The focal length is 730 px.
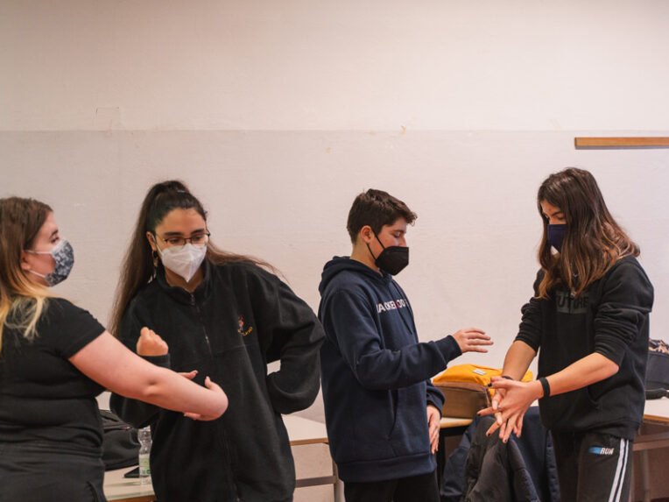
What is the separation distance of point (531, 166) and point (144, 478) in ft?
9.88

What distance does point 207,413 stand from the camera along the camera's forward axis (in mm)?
1780

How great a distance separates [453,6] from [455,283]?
5.53 feet

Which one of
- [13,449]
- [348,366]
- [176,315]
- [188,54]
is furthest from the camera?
[188,54]

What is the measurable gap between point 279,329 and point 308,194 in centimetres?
207

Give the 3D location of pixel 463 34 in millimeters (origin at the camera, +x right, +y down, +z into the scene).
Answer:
(788, -1321, 4477)

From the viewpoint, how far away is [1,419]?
1.62 meters

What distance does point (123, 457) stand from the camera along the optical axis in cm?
286

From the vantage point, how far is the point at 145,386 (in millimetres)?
1665

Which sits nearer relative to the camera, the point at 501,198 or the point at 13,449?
the point at 13,449

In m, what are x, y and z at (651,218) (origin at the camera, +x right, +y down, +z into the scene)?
(2.05, -0.21, 4.77)

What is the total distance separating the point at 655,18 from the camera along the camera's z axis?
4.89 meters

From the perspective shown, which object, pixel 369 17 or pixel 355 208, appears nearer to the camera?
pixel 355 208

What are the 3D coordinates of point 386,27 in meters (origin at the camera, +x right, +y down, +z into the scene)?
(0.31, -1.32, 4.33)

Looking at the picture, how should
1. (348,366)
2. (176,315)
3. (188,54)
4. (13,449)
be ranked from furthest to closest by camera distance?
(188,54) > (348,366) > (176,315) > (13,449)

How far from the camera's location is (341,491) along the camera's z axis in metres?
3.10

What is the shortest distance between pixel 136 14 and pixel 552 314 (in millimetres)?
2691

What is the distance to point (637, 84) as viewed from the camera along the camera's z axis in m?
4.81

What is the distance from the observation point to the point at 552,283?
246 cm

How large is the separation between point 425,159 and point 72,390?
3.06m

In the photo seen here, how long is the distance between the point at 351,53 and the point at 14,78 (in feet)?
6.01

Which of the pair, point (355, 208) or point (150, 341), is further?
point (355, 208)

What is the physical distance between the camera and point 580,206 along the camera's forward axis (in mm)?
2403
